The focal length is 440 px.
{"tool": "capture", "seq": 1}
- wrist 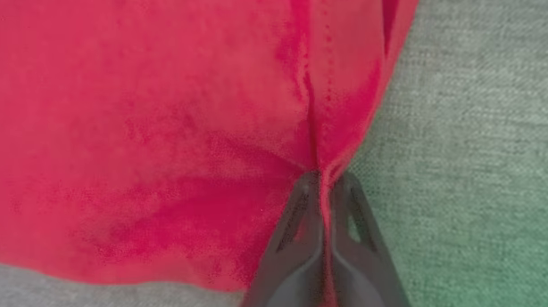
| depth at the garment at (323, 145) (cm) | 9.3 |
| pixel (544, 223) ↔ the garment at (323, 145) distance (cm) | 4.8 |
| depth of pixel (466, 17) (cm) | 8.9 |
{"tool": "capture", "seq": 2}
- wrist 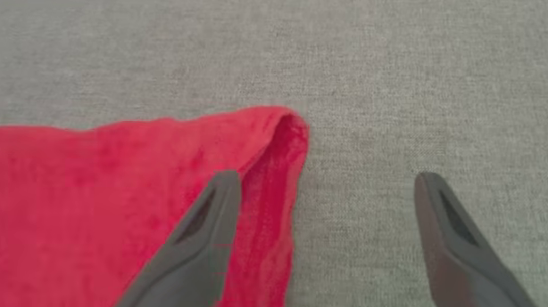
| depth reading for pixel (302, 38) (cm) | 23.1 |
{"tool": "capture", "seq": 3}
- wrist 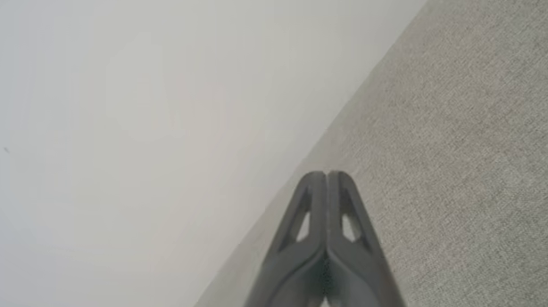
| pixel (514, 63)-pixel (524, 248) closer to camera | pixel (524, 248) |
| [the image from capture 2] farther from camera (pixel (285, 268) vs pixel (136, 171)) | pixel (136, 171) |
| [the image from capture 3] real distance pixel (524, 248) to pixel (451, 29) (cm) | 17.2 |
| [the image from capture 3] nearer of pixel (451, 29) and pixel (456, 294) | pixel (456, 294) |
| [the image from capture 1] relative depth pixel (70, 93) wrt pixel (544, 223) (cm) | 2.0 |
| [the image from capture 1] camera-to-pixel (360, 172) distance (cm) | 9.6 |
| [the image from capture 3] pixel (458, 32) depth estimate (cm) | 28.1 |
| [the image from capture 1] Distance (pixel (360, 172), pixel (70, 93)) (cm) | 7.0 |
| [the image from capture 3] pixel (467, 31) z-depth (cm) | 27.0 |
